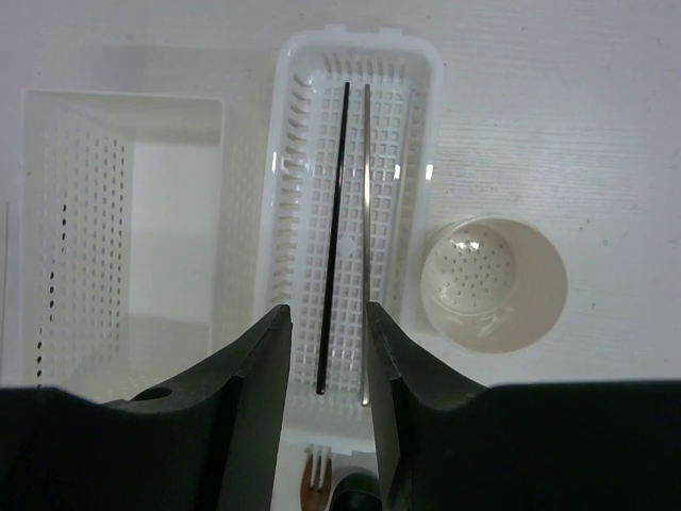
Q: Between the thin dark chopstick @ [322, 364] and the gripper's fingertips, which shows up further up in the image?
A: the gripper's fingertips
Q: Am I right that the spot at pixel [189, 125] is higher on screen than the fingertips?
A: yes
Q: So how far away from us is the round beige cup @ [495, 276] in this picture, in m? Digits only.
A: 0.297
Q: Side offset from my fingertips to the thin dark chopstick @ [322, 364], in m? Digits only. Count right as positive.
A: -0.009
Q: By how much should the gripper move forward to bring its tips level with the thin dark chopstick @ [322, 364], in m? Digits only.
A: 0.061
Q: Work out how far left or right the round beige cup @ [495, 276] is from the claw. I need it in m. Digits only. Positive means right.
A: 0.114
